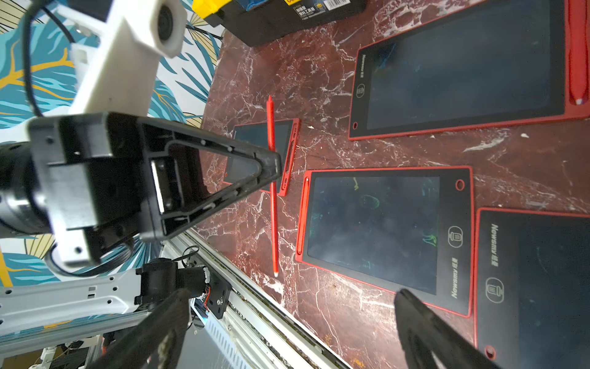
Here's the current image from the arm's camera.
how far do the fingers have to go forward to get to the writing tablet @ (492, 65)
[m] 0.192 metres
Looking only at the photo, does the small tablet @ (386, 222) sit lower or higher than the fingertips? higher
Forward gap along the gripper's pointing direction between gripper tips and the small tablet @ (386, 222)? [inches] 6.1 inches
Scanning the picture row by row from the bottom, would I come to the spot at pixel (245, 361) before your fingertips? yes
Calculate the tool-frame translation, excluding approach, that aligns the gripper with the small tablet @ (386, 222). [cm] 12.2 centimetres right, then 7.4 centimetres down
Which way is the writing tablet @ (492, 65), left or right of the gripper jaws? right
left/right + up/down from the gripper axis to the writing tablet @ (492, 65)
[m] 0.218 metres right, then 0.093 metres up
